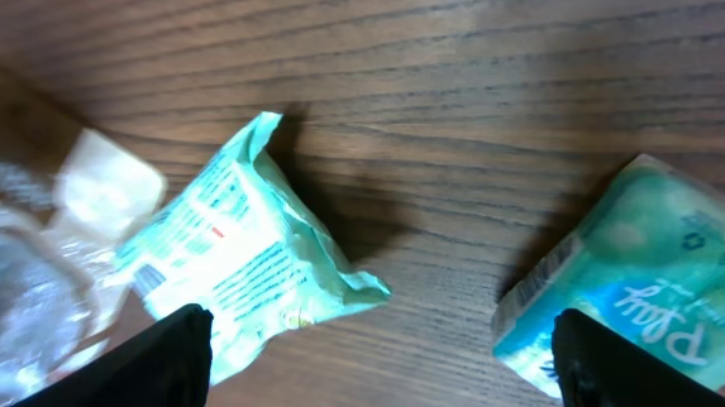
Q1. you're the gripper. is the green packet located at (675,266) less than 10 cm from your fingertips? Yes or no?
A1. yes

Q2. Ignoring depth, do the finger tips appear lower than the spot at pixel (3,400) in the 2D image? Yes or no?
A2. no

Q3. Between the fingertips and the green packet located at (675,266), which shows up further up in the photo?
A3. the green packet located at (675,266)

